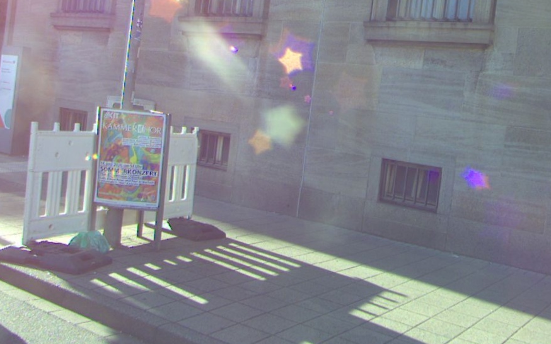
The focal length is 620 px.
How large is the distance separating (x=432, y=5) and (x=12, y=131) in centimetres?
811

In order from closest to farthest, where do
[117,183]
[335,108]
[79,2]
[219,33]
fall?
[117,183], [335,108], [219,33], [79,2]

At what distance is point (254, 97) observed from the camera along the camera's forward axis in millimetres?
8944

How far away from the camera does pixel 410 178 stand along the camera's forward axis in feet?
25.3

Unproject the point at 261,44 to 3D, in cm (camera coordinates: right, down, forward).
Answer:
(-19, -175, 889)

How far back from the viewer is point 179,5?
32.5ft

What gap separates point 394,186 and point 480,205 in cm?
126

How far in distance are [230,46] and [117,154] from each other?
3.73 m

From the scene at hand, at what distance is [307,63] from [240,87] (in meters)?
1.20

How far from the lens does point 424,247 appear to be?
23.9 ft

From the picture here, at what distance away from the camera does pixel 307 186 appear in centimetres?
841

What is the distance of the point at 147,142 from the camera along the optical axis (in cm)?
599

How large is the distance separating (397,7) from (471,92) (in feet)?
5.16

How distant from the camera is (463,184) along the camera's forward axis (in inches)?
276

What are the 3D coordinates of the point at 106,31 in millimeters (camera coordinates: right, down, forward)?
(-2830, -2304, 10900)

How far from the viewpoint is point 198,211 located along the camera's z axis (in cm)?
837

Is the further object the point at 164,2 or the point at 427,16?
the point at 164,2

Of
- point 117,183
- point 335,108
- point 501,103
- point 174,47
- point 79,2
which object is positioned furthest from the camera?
point 79,2

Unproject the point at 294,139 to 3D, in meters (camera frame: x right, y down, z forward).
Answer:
(0.28, -0.43, 8.52)

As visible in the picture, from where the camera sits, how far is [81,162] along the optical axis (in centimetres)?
594

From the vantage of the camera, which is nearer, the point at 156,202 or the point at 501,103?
the point at 156,202

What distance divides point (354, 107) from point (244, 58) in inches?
79.9
